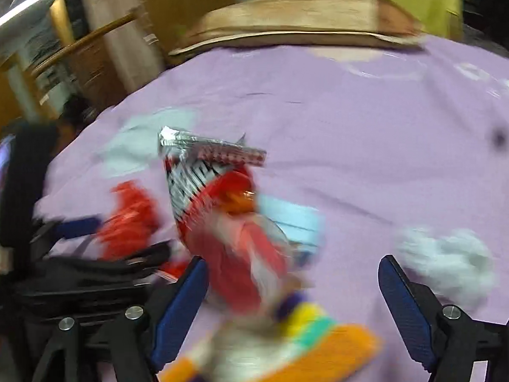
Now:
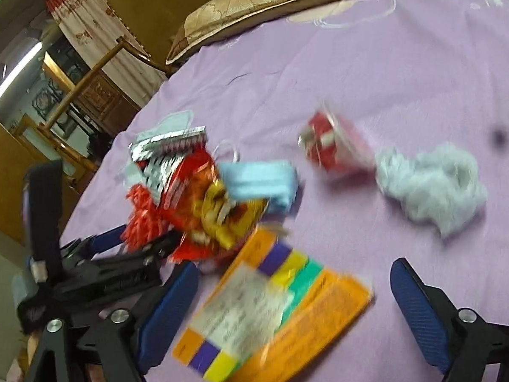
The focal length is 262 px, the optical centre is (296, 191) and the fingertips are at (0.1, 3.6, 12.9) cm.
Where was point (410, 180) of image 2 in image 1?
[436, 260]
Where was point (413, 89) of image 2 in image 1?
[433, 163]
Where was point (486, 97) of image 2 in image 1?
[496, 188]
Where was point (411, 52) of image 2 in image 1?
[435, 127]
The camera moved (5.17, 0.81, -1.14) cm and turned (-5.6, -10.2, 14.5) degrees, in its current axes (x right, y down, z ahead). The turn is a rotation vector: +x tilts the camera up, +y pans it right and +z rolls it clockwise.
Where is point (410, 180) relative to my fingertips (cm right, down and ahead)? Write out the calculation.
Match in image 1: (436, 260)
Lens distortion: too large to triangulate
Depth: about 13.0 cm
Right of the camera: about 6.1 cm
Down from the camera: about -0.6 cm
Offset = (right, down, depth) - fingertips = (6.1, -0.6, 13.0) - (0.1, 3.6, 12.9) = (6.0, -4.2, 0.1) cm
Would the fingertips close on that exact spot? no
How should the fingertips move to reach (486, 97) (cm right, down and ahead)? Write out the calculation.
Match in image 1: (496, 188)
Lens distortion: too large to triangulate
Depth: about 16.4 cm
Right of the camera: about 15.8 cm
Down from the camera: about -7.7 cm
Offset = (right, down, depth) - fingertips = (15.8, -7.7, 16.4) - (0.1, 3.6, 12.9) = (15.7, -11.3, 3.5) cm
Would the fingertips close on that exact spot? no
